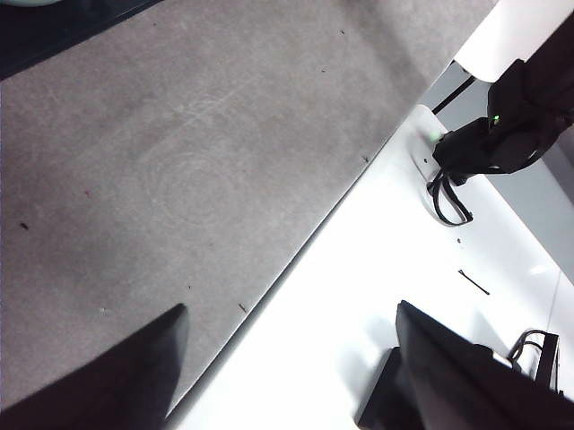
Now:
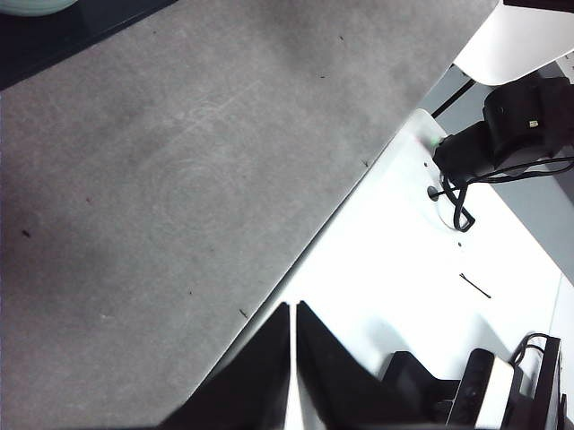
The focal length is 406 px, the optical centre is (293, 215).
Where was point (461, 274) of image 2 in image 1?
[460, 271]
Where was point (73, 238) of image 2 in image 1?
[71, 231]
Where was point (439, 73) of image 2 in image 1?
[439, 68]
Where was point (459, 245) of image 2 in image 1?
[458, 241]
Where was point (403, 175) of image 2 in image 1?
[403, 170]
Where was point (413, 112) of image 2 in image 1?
[414, 107]
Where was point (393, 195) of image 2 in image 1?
[393, 191]
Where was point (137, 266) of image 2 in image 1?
[136, 259]
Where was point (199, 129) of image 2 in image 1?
[199, 122]
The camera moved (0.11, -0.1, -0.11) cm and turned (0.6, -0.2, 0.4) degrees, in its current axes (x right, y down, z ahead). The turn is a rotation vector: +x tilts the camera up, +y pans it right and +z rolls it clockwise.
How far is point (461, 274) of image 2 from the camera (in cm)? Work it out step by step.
Same point in image 1: (460, 271)
Lens distortion: small
Without the rotation = (460, 271) rotated by (-0.6, 0.2, -0.4) degrees = (462, 274)
Shift in x = 462 − 461 = 1 px, too small to triangulate
Estimated depth ≈ 48.7 cm
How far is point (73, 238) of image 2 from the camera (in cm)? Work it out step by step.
Same point in image 1: (71, 231)
Lens distortion: small
Without the rotation = (71, 231) rotated by (-0.6, 0.2, -0.4) degrees = (73, 237)
Shift in y = 237 − 238 = -1 px, too small to triangulate
Estimated depth ≈ 27.4 cm
